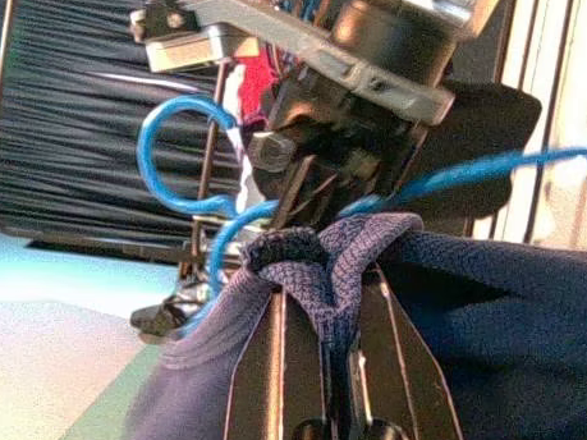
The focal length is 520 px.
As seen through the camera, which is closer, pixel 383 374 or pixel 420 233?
pixel 383 374

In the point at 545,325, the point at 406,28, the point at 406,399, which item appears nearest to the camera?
the point at 406,399

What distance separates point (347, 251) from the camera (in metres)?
0.088

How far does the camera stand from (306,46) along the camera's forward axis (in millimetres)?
187

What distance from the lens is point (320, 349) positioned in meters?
0.073

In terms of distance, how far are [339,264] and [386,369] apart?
0.021m

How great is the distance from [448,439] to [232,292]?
0.157 feet

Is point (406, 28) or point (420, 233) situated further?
point (406, 28)

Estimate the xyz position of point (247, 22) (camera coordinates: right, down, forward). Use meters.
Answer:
(-0.018, -0.075, 0.193)

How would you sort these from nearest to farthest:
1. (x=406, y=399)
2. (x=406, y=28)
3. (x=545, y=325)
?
(x=406, y=399), (x=545, y=325), (x=406, y=28)

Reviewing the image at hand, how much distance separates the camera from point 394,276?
10.1 cm

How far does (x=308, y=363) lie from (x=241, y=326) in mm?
35

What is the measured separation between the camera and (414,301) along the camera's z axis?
0.102 meters

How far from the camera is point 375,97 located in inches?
7.20

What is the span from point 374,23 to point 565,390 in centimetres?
13.4

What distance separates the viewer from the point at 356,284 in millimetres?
81

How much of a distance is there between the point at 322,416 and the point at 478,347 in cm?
4.3

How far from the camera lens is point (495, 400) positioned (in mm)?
96

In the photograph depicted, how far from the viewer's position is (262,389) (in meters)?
0.068

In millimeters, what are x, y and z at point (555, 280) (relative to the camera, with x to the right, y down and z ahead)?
(45, 10, 90)

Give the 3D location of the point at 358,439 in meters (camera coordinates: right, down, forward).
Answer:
(0.008, 0.028, 0.066)
